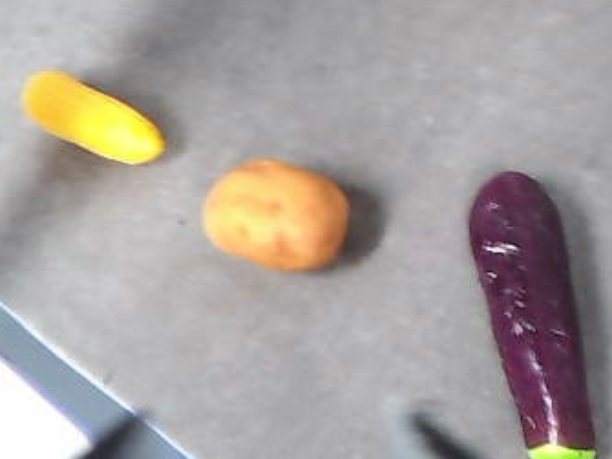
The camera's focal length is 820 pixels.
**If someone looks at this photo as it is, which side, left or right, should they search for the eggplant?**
right

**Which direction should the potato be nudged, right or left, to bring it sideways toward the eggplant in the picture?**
right

